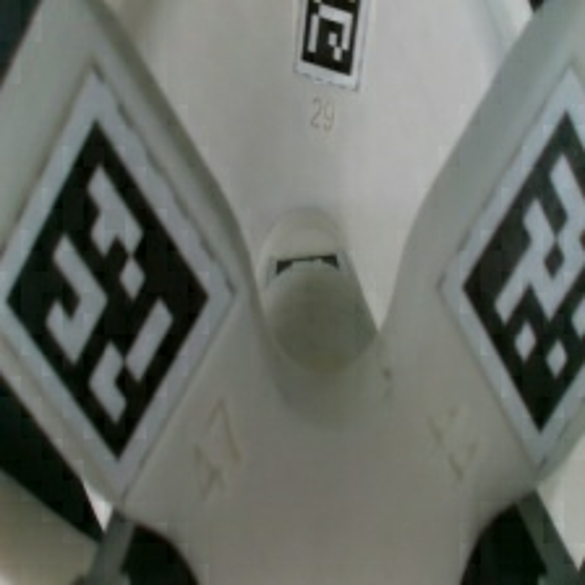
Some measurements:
**Question:** What depth would a depth sensor at the camera report for the spot at <35, 513>? Report lengths in inches.
**Answer:** 7.4

**Question:** I'd like the distance from the camera to the spot at <6, 463>. Report lengths in inches.
**Answer:** 7.4

**Question:** Quick one: depth of the spot at <48, 547>? Report lengths in inches.
**Answer:** 7.2

**Question:** Less than 3 inches from the camera: is that where the spot at <254, 48> is?
**Answer:** no

**Question:** dist the spot at <343, 168> to the spot at <48, 547>? Report lengths in inches.
**Answer:** 6.2

**Question:** From this vantage point, how far off is the spot at <285, 139>? Report lengths in inches.
**Answer:** 6.5

**Question:** how far away is the spot at <285, 139> from the spot at <254, 48>
Report lengths in inches.
**Answer:** 0.9

